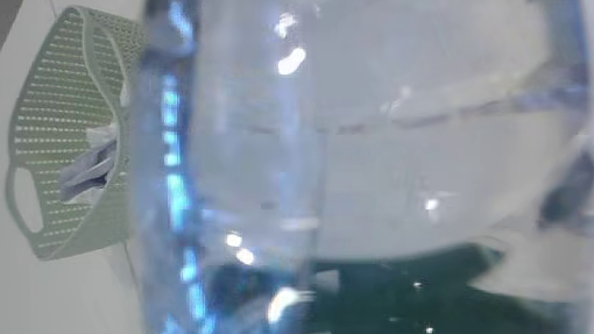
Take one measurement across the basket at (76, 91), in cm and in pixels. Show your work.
Real size ≈ 20.5 cm
Opposite edges: (62, 257), (82, 8)
Size in the image = sqrt((82 - 62)^2 + (257 - 8)^2) = 250 px
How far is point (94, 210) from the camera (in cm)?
42.5
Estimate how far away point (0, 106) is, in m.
0.822
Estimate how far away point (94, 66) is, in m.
0.405
